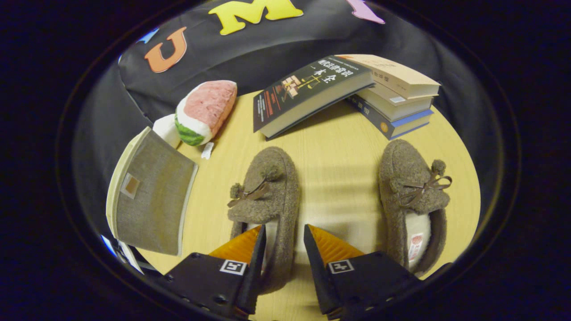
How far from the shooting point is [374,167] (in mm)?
206

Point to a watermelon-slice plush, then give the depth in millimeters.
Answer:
(205, 111), 294 millimeters

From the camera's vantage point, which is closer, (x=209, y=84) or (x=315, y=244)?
(x=315, y=244)

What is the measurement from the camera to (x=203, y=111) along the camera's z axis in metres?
0.29

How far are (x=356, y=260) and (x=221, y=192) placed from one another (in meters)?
0.26

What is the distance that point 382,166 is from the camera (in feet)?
0.54

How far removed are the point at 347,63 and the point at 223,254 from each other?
39.6cm

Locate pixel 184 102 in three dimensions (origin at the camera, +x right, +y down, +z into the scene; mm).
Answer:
(-292, -191, 280)

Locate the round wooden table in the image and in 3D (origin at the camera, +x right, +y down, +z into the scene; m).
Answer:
(339, 147), at (0.091, -0.033, 0.253)

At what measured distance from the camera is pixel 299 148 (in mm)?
276

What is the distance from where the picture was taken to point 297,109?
0.824 ft

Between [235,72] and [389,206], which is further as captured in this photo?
[235,72]

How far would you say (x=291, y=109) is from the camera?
0.25m

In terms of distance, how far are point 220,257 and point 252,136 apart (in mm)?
305

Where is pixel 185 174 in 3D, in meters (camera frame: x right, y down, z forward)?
(-0.241, 0.031, 0.269)

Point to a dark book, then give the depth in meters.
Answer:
(308, 89), 0.249 meters

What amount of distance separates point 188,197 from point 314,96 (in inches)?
14.40

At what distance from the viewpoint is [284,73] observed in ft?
1.63

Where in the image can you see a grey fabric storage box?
(151,196)

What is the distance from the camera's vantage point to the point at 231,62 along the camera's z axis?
1.399 feet

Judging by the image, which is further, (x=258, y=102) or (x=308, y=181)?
(x=258, y=102)
